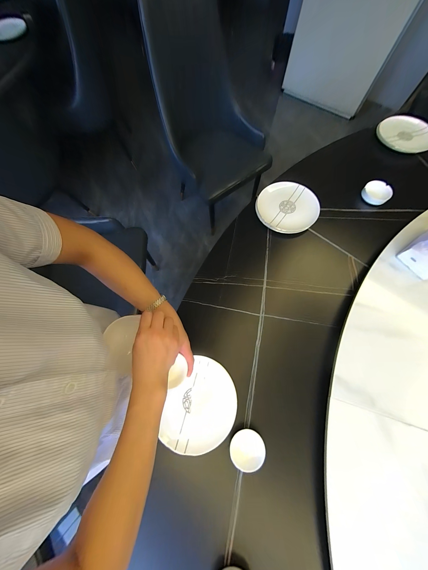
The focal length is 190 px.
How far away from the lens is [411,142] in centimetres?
73.9

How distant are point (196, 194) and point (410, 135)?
3.607 ft

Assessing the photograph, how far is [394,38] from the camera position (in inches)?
55.44

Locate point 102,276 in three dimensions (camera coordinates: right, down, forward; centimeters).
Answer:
(-20.8, -1.6, 35.6)

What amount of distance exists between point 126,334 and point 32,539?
0.25 meters

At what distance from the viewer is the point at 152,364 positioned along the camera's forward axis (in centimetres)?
29.6

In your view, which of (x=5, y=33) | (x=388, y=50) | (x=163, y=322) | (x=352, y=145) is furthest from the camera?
(x=388, y=50)

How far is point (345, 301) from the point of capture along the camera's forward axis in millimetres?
565

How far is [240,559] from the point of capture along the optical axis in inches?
15.05

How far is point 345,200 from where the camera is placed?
785 mm

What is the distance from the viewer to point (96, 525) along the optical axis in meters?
0.21

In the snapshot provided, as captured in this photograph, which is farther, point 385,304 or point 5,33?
point 5,33

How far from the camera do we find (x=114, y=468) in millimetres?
237

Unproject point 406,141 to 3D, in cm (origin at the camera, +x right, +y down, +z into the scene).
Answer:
(74.8, -55.7, 74.2)

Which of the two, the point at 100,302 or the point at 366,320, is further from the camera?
the point at 366,320

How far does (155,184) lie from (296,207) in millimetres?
1586

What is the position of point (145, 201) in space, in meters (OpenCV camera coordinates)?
(-0.652, -0.796, 1.825)

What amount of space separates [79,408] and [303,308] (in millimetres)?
619

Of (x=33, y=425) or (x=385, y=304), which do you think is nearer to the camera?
(x=33, y=425)

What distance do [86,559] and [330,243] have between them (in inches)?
30.38

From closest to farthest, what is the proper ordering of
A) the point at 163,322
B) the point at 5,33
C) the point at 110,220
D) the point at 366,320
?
the point at 163,322
the point at 366,320
the point at 110,220
the point at 5,33

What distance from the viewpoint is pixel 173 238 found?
1.60 metres

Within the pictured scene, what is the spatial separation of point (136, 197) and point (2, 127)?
0.96 m
